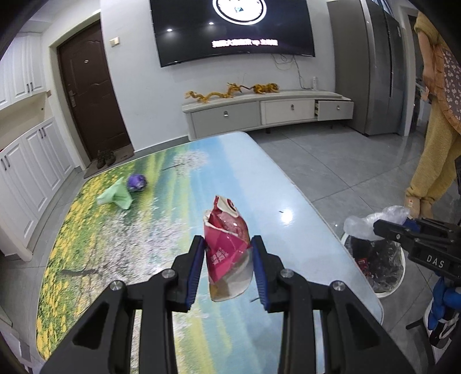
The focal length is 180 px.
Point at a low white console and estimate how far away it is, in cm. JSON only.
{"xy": [244, 112], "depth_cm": 135.1}
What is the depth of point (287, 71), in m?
1.419
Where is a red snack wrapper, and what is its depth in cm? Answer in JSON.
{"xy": [229, 260], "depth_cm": 10.0}
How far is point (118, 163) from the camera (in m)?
1.672
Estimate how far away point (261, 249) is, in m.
0.098
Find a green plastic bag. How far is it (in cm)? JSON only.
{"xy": [117, 194], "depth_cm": 31.7}
